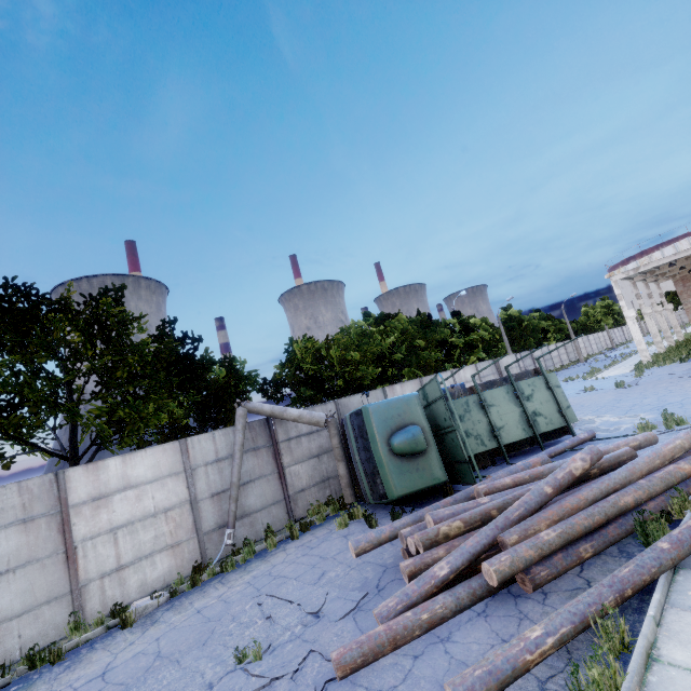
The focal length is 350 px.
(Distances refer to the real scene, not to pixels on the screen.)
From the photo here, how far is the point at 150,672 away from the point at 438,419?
350 inches

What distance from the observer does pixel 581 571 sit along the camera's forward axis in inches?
222

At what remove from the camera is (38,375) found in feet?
35.1

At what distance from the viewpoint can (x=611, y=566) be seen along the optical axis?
5566 millimetres

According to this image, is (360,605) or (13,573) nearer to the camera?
(360,605)

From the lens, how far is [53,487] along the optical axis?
28.5 ft

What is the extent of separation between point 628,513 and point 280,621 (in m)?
6.74

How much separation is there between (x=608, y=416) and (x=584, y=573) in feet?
41.2

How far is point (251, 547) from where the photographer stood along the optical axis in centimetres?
1001

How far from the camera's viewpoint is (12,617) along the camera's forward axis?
300 inches

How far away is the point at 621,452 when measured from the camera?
7.77 meters

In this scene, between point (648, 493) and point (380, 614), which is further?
point (648, 493)

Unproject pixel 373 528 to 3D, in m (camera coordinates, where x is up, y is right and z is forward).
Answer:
(-5.12, 0.77, 9.66)

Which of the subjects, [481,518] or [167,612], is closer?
[481,518]

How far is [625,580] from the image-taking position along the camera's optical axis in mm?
4703

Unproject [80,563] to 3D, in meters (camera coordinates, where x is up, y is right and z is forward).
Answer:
(-5.35, -6.52, 8.50)

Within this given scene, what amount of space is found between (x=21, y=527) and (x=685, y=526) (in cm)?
1329

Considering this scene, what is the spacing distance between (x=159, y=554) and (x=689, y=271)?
5324 cm

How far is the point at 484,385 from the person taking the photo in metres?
13.5

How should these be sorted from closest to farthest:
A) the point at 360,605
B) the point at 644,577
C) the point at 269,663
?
1. the point at 644,577
2. the point at 269,663
3. the point at 360,605

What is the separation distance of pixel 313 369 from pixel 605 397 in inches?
660

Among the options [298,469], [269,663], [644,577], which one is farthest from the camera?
[298,469]

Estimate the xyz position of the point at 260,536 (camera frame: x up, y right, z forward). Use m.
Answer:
(-6.14, -2.73, 11.14)
